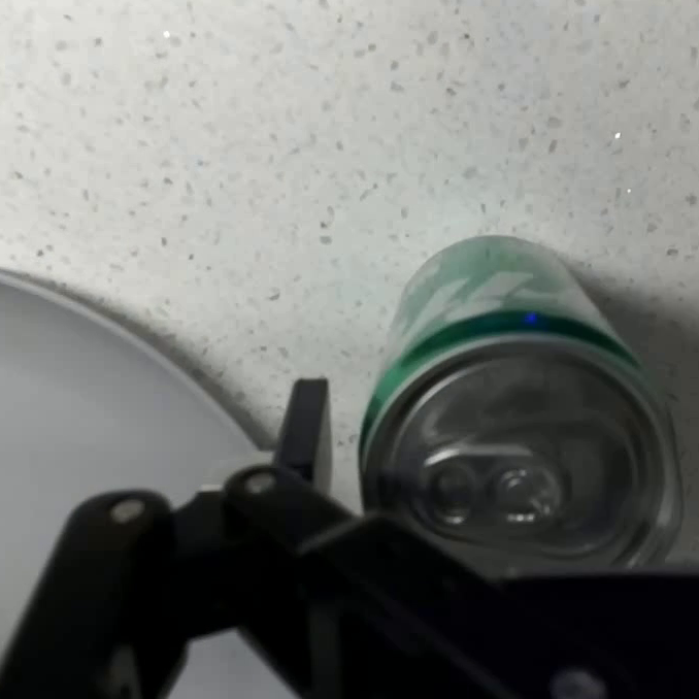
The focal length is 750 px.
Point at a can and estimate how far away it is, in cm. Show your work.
Position in the image: (520, 447)
Edge pixels: (366, 413), (661, 397)
Size in pixels = √((661 - 366)² + (413 - 397)²) = 295 px
Physical size ≈ 4.9 cm
Distance from the camera = focal length × physical size / size in pixels = 750 × 4.9 / 295 = 12.5 cm
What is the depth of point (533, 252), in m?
0.20
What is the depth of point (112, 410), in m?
0.23
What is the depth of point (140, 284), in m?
0.23
